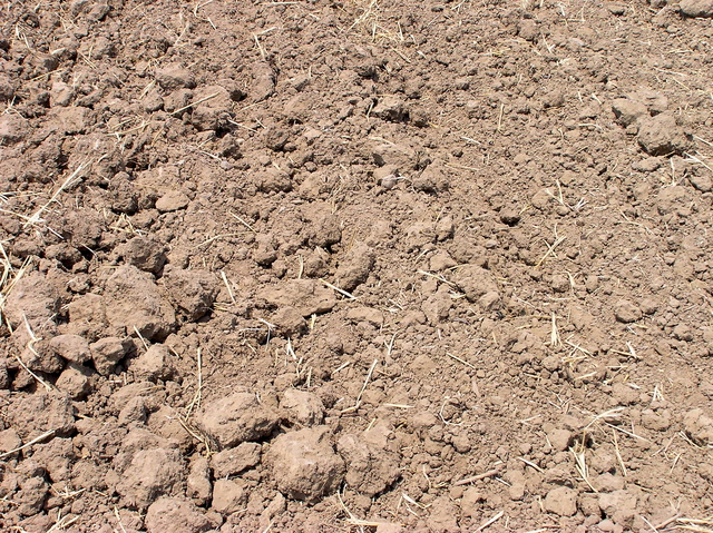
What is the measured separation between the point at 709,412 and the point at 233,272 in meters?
2.12

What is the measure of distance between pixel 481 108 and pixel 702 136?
125cm

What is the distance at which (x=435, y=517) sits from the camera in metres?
2.24

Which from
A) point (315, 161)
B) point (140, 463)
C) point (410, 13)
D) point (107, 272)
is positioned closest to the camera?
point (140, 463)

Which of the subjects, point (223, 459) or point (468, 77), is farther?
point (468, 77)

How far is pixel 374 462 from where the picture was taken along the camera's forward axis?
2301 mm

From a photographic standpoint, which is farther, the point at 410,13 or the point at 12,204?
the point at 410,13

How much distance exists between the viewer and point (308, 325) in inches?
105

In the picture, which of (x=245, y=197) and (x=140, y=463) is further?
(x=245, y=197)

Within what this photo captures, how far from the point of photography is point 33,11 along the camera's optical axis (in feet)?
12.1

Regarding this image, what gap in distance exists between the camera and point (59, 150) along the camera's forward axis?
302cm

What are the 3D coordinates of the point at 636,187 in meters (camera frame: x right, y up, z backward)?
(1.48, 0.42, -3.24)

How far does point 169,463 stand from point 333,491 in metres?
0.61

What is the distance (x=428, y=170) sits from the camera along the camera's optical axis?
3221 mm

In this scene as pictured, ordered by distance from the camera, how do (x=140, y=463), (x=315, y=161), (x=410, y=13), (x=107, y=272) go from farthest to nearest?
(x=410, y=13)
(x=315, y=161)
(x=107, y=272)
(x=140, y=463)

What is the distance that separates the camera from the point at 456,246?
294 cm

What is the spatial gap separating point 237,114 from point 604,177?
203cm

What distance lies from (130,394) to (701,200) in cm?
292

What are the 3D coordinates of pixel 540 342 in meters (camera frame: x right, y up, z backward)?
(0.81, -0.33, -2.69)

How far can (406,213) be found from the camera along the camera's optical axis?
305 cm

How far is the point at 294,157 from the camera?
3.23 m

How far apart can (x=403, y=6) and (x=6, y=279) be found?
2968 mm

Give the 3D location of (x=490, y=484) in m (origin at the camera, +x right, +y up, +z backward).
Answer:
(0.52, -0.84, -2.35)
